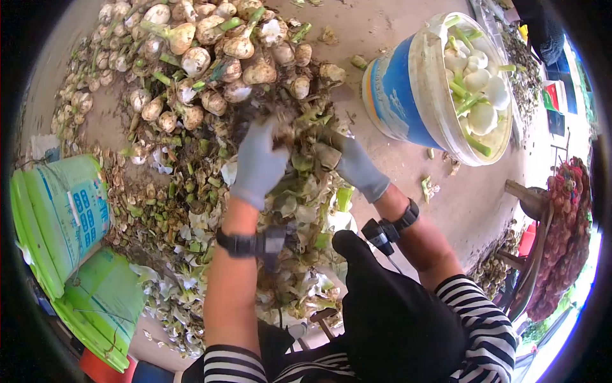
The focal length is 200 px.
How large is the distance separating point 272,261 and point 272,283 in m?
0.053

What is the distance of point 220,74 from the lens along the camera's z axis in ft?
0.811

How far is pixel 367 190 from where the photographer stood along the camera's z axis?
28.5 cm

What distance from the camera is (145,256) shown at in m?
0.412

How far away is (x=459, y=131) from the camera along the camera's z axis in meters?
0.182

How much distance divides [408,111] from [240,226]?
0.308m

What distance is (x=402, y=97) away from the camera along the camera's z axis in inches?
10.39

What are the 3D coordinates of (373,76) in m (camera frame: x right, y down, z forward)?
(0.132, -0.216, 0.335)

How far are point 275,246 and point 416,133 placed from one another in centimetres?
29.9

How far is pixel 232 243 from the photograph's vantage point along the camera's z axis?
9.70 inches

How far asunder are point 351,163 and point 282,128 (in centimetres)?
12.0

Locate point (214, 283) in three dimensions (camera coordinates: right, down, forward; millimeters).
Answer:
(-136, 142, 234)

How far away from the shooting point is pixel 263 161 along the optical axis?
0.269m

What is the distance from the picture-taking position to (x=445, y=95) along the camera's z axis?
0.169 metres

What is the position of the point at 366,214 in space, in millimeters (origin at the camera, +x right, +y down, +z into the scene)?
(153, 77, 495)

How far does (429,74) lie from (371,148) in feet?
0.922

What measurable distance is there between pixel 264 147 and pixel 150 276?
55.0 centimetres

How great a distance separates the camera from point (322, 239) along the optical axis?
407mm
